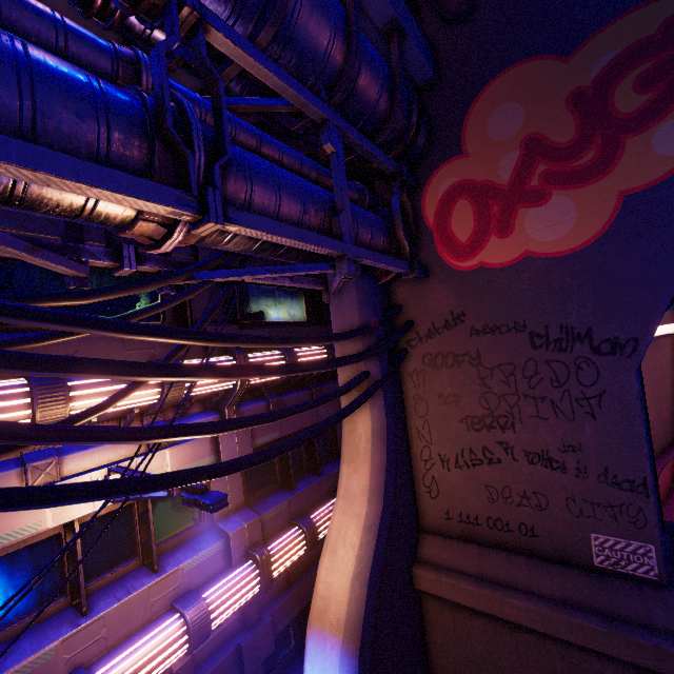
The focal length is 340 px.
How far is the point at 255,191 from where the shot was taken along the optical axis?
167 inches

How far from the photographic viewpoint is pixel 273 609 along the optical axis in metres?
8.45

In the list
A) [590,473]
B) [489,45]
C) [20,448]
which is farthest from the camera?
[489,45]

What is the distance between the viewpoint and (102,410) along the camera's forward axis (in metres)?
3.95

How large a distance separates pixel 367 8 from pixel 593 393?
26.4ft

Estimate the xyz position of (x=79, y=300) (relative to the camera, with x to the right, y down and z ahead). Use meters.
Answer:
(-2.89, -0.41, 3.78)

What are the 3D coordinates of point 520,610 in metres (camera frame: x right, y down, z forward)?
(3.60, 5.35, 6.59)

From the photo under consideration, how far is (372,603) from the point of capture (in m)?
6.13

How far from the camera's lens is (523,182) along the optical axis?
22.4 ft

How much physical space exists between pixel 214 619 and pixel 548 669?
21.7ft

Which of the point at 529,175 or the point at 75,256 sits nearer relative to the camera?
the point at 75,256

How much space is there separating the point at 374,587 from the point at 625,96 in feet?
32.3

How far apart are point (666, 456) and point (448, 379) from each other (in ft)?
64.0

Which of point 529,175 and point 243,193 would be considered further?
point 529,175

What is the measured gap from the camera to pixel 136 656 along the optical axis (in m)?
5.58

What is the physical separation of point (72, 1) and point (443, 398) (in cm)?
917

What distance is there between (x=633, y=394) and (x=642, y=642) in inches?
159

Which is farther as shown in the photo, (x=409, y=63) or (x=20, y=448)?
(x=409, y=63)

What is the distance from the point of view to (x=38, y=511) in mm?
5172

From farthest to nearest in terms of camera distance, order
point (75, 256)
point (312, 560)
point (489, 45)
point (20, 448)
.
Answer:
point (312, 560) > point (489, 45) > point (75, 256) > point (20, 448)

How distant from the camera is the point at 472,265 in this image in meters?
7.50

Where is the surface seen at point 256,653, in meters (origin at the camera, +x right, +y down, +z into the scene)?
(-1.85, 7.28, 7.75)

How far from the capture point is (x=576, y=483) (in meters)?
6.55
